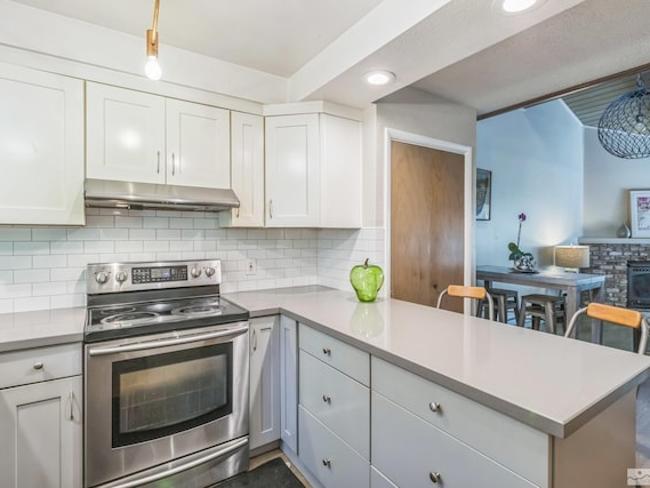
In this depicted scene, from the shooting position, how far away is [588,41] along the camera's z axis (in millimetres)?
2004

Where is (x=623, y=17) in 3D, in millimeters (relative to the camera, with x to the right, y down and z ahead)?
(1497, -1135, 1765)

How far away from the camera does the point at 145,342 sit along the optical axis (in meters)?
1.67

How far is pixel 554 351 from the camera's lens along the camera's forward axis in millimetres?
1229

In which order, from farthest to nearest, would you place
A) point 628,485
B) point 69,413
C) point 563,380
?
point 69,413 → point 628,485 → point 563,380

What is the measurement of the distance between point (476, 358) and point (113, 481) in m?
1.67

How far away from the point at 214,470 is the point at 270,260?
4.57ft

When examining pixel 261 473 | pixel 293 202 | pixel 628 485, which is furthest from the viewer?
pixel 293 202

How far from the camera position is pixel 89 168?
188cm

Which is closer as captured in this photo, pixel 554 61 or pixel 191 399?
pixel 191 399

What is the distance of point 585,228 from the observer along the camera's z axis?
6630mm

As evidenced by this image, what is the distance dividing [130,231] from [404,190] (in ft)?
6.06

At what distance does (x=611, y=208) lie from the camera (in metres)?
6.52

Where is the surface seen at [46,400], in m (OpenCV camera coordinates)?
(-1.16, 0.65, 1.51)

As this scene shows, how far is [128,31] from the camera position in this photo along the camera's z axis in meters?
1.96

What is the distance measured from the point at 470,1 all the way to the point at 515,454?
153cm

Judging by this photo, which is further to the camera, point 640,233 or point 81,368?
point 640,233

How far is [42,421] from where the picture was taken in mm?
1506

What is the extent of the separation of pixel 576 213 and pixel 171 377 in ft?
23.6

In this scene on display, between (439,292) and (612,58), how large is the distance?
1.88 m

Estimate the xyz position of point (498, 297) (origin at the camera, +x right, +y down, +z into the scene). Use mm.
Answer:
(1801, 556, 3667)

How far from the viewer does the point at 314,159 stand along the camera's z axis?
2394 mm

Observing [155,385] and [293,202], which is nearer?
[155,385]
